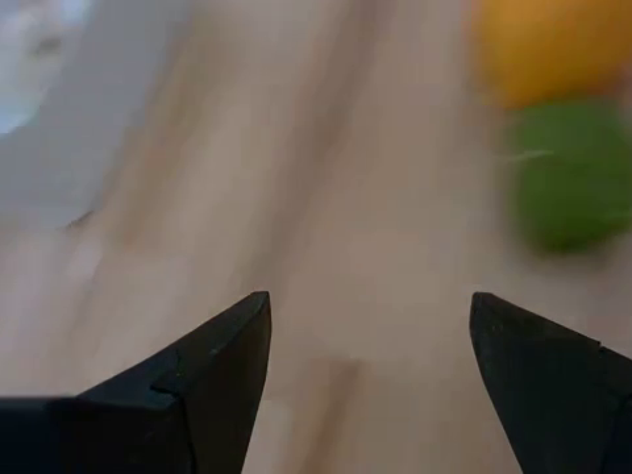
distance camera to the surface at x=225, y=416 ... 0.075 meters.
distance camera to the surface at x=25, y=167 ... 0.212 meters.
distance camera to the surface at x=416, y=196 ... 0.181 meters.
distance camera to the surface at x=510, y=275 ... 0.156 meters.
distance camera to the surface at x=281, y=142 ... 0.218 meters.
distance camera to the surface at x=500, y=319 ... 0.087 meters.
